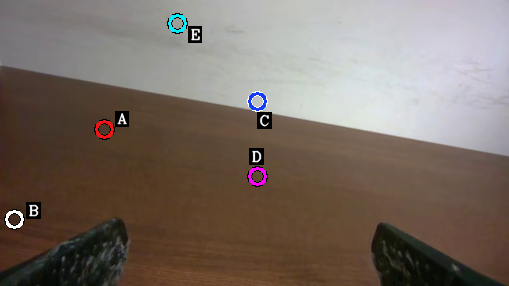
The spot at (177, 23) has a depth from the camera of 53 cm.
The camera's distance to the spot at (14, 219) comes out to 26 cm.
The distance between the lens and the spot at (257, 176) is 40 cm.
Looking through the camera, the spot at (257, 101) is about 62 cm away.
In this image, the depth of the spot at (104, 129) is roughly 43 cm.
